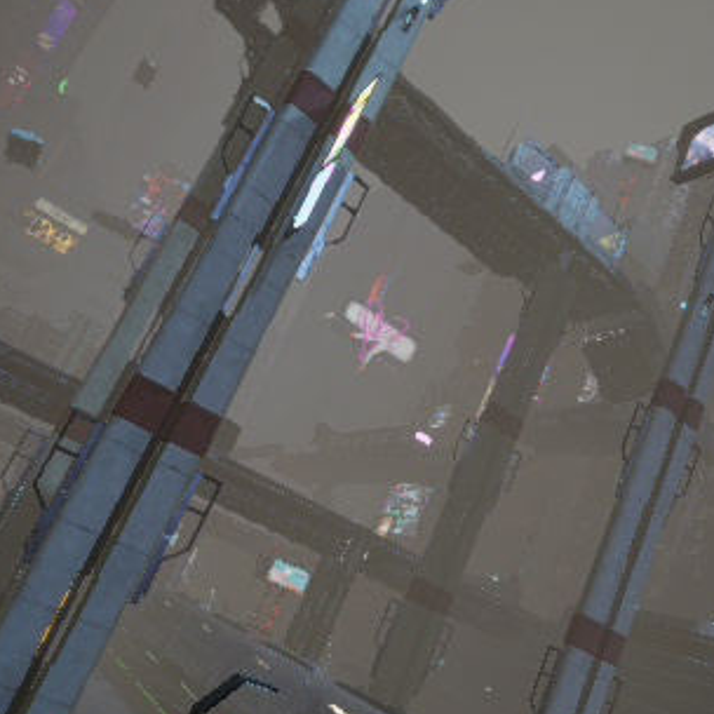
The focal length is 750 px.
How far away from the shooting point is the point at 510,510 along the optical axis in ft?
226

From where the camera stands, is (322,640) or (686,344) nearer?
(686,344)

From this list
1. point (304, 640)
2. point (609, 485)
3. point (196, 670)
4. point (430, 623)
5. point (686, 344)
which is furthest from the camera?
point (609, 485)

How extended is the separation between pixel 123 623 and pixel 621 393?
35714 mm

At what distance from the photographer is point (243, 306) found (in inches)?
758

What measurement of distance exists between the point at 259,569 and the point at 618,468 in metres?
30.5

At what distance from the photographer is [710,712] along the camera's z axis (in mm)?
30334

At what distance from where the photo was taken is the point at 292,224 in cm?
1971

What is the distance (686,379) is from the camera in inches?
1031

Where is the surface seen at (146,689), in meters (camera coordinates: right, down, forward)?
(-11.43, 18.44, 40.41)

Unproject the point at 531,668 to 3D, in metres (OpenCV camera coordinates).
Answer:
(10.38, 18.48, 41.21)

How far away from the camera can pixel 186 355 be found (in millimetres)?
18416

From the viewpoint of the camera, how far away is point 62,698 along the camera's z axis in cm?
1609

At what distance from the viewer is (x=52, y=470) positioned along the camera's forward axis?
1053 inches

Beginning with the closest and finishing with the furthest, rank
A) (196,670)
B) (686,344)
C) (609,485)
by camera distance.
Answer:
1. (686,344)
2. (196,670)
3. (609,485)

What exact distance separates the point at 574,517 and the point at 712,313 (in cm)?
3556

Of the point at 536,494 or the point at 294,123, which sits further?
the point at 536,494

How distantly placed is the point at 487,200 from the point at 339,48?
19.5m

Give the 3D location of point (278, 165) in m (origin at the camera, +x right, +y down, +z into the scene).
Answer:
(-1.80, -4.54, 20.15)

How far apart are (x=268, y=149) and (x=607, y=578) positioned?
54.0 ft

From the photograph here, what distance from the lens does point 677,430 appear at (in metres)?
25.9

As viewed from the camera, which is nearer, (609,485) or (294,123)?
(294,123)

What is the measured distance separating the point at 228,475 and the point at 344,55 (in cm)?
2133
